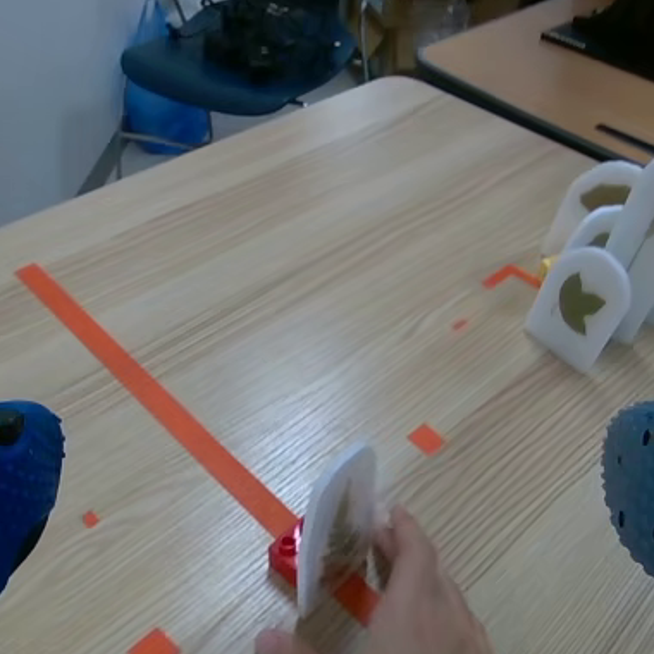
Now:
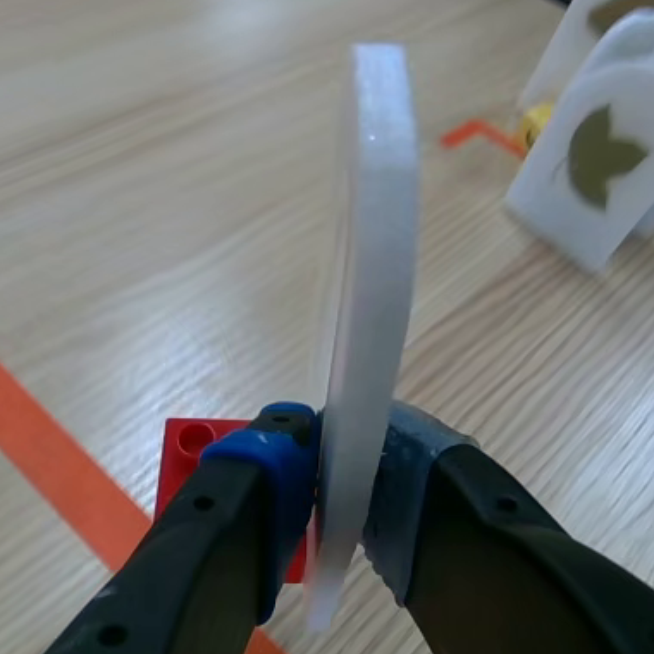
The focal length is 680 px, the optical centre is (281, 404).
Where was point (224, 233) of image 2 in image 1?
[339, 359]
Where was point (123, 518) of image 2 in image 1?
[290, 524]
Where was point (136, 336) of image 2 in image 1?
[292, 426]
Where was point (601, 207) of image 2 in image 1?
[582, 333]
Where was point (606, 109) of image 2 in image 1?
[578, 274]
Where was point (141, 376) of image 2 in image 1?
[296, 448]
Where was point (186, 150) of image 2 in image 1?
[314, 305]
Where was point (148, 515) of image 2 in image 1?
[304, 523]
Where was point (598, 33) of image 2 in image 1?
[588, 208]
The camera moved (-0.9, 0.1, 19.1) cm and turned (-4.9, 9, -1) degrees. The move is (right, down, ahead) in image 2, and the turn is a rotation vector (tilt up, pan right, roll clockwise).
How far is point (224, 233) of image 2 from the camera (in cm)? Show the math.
Match in image 1: (339, 359)
Lens distortion: small
With the camera's turn undone = (339, 359) rotated by (4.9, -9, 1) degrees = (233, 300)
Parallax in y = 300 − 233 = 67 px
Pixels from centre = 300 − 404 = -104 px
Depth = (focal length × move down − pixels from centre × move ahead) ÷ parallax = (680 × 0.1 − (-104) × 19.1) ÷ 67 = (68 − (-1986.4)) ÷ 67 = 2054.4 ÷ 67 = 30.7 cm
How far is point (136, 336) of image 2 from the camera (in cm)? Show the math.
Match in image 1: (292, 426)
Lens distortion: small
With the camera's turn undone = (292, 426) rotated by (4.9, -9, 1) degrees = (185, 367)
Parallax in x = 185 − 136 = 49 px
Pixels from centre = 185 − 281 = -96 px
Depth = (focal length × move right − pixels from centre × move ahead) ÷ parallax = (680 × (-0.9) − (-96) × 19.1) ÷ 49 = (-612 − (-1833.6)) ÷ 49 = 1221.6 ÷ 49 = 24.9 cm
